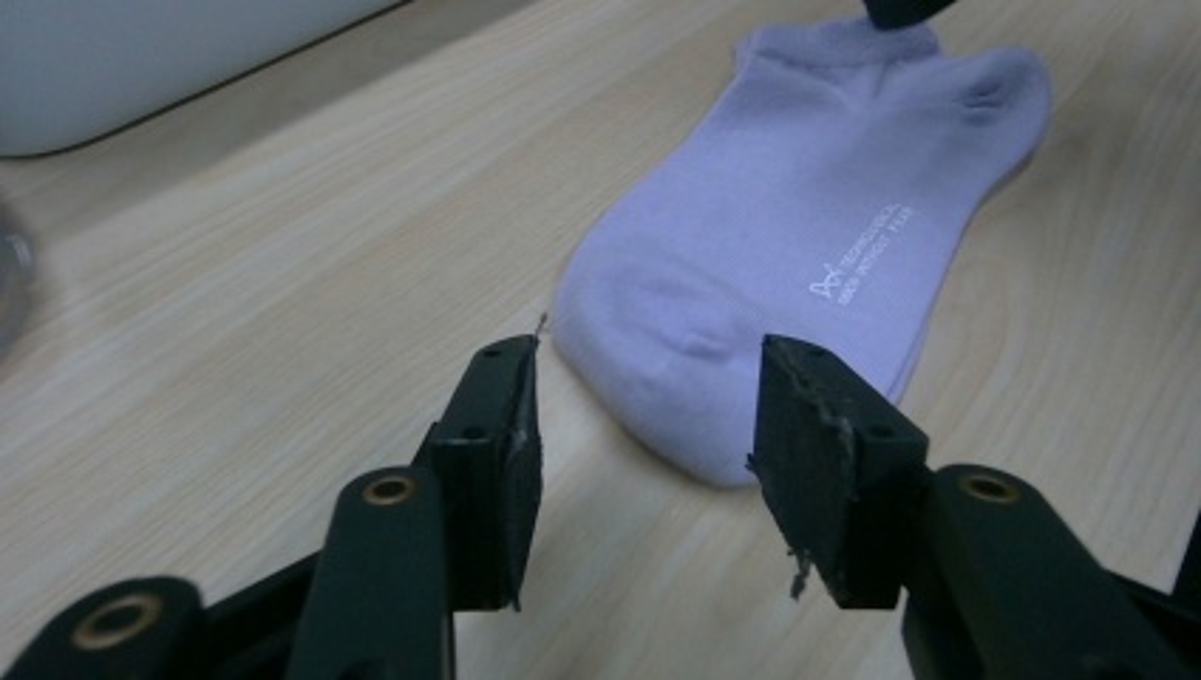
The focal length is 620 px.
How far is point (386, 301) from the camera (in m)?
0.155
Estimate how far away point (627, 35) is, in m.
0.223
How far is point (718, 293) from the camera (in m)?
0.156
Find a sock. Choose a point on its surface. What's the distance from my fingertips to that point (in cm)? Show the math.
Where the fingertips would meet: at (653, 381), depth ≈ 11.4 cm
Sock: at (786, 233), depth ≈ 17.2 cm
Forward = object depth - fingertip depth = 17.2 - 11.4 = 5.8 cm
Right of the fingertips ≈ 4.2 cm
Down from the fingertips ≈ -3.7 cm
Total distance = √(forward² + right² + down²) = √(5.8² + 4.2² + (-3.7)²) = 8.1 cm
